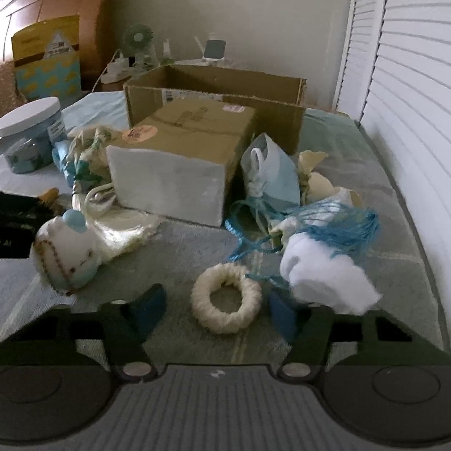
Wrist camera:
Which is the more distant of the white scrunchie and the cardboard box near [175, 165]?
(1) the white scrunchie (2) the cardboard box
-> 2
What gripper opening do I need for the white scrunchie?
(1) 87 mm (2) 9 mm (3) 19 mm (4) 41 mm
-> 4
